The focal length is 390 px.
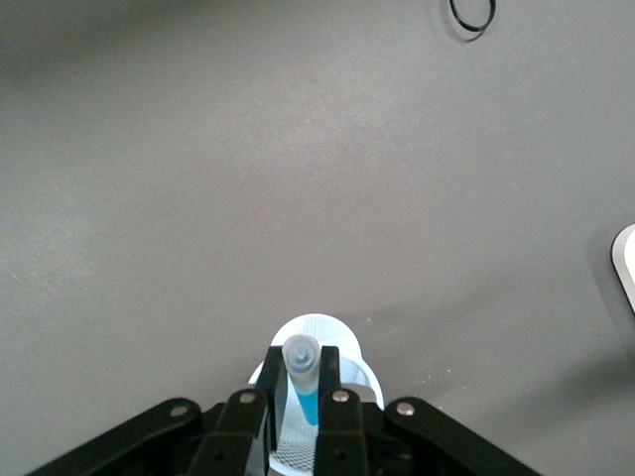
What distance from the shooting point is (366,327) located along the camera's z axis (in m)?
0.336

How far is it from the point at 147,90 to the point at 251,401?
12.15 inches

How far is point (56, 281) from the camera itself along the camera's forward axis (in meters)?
0.328

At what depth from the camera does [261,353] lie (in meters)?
0.333

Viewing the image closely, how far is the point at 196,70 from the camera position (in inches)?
13.17

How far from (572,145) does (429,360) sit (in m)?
0.234

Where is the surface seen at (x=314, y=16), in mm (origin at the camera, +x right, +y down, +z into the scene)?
(-5, -199, 339)

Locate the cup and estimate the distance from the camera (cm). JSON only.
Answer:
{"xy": [352, 359], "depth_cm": 24.1}

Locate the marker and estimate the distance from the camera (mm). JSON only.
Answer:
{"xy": [303, 383], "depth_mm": 153}

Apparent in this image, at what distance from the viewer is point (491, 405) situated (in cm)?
33.9

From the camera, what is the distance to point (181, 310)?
33.1cm

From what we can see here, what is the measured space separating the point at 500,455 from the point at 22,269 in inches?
15.02

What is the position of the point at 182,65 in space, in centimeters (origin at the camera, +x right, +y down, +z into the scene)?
(-12.1, -15.2, 33.4)

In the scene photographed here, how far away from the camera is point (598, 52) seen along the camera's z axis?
34.7 cm

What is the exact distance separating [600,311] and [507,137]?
0.179 m

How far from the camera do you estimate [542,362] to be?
34.1 cm
